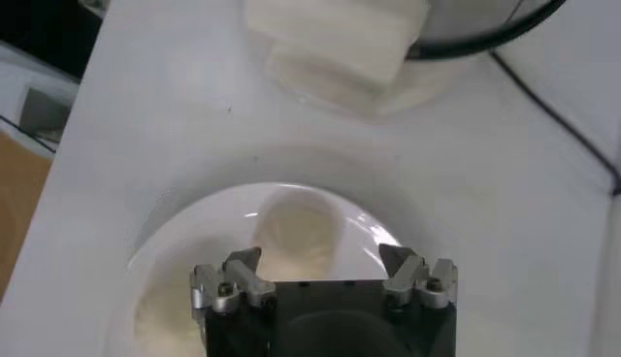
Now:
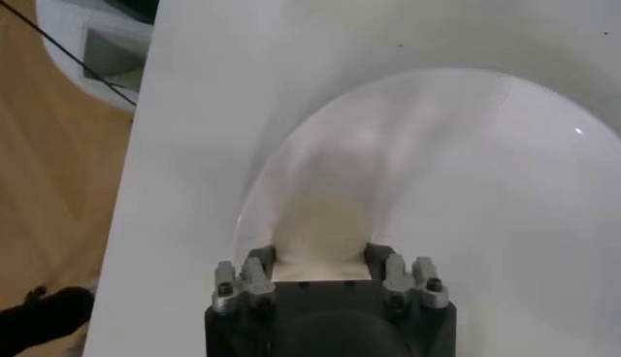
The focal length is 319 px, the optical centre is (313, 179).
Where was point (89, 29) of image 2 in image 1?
[31, 89]
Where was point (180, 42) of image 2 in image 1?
[84, 142]
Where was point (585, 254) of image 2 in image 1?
hidden
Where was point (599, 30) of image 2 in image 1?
[394, 154]
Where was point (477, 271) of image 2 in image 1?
hidden
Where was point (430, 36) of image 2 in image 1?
[279, 150]
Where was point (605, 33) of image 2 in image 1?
[398, 156]
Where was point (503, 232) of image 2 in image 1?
hidden
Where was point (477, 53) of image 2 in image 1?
[312, 164]
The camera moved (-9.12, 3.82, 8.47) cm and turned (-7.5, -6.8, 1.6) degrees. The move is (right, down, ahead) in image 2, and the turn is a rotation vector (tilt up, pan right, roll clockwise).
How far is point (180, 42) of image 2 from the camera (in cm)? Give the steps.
In image 1: (84, 142)
Lens distortion: small
With the camera's turn undone = (84, 142) rotated by (7.5, 6.8, -1.6) degrees = (132, 109)
Shift in y = 109 - 42 = 67 px
Pixels from centre = 109 - 179 = -70 px
Depth = (focal length · move down - pixels from centre · move ahead) / shift = (319 · 3.82 - (-70) · 8.47) / 67 = (1218.58 - (-592.9)) / 67 = 1811.48 / 67 = 27.0 cm
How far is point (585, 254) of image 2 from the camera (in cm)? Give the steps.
In image 1: hidden, so can't triangulate
Depth ≈ 23.3 cm
